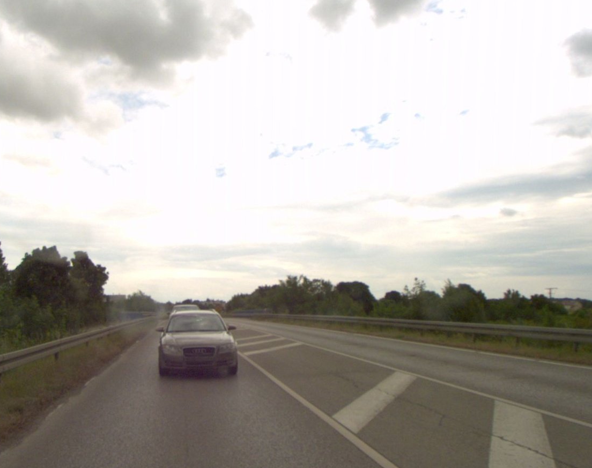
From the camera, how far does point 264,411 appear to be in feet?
24.0

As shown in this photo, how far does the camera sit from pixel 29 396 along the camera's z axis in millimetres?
7050

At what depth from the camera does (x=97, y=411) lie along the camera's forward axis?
22.9 feet

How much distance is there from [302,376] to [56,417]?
5776 mm

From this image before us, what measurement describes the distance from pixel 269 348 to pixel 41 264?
91.7 ft

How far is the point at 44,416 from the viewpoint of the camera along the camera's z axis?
6.30 meters

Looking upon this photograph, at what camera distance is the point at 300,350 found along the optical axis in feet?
54.8

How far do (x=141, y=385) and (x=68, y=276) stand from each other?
32587 mm

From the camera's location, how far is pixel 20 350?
12793mm

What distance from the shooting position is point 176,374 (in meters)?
9.54

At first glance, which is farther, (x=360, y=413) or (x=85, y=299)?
(x=85, y=299)

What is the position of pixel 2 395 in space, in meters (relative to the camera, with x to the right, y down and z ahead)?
(-4.81, 2.59, 6.91)

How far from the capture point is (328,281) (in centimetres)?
5693

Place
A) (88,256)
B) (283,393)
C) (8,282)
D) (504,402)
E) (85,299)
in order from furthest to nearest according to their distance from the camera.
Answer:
1. (88,256)
2. (85,299)
3. (8,282)
4. (283,393)
5. (504,402)

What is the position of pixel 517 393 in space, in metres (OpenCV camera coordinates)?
(3.60, 2.75, 9.02)

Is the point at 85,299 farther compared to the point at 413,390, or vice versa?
the point at 85,299

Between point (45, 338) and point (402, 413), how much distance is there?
13.5 meters

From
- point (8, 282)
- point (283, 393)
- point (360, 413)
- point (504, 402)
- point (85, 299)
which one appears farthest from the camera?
point (85, 299)

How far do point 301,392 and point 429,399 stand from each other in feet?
6.98

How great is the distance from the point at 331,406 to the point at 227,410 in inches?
66.0

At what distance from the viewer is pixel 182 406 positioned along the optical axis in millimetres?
7533

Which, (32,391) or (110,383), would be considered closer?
(32,391)

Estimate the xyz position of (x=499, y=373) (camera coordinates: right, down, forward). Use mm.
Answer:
(4153, 3039, 11326)
